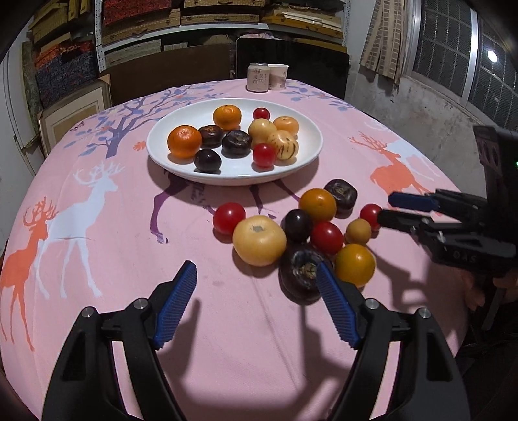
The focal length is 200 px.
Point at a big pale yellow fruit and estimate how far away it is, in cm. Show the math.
Location: (259, 240)
Edge pixels: (237, 224), (280, 257)
Size in the image = sqrt((280 - 237)^2 + (257 - 224)^2) = 54 px
Actual size ≈ 4.2 cm
Distance from the camera = focal length * actual size / size in the image = 200 * 4.2 / 54 = 15.6 cm
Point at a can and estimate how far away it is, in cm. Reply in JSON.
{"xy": [258, 77], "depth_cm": 47.7}
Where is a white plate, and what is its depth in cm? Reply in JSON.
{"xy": [291, 168], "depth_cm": 20.1}
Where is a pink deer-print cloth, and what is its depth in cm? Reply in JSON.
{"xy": [113, 259], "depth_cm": 15.4}
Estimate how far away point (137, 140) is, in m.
0.301
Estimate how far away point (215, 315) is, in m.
0.135
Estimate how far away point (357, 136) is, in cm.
34.8
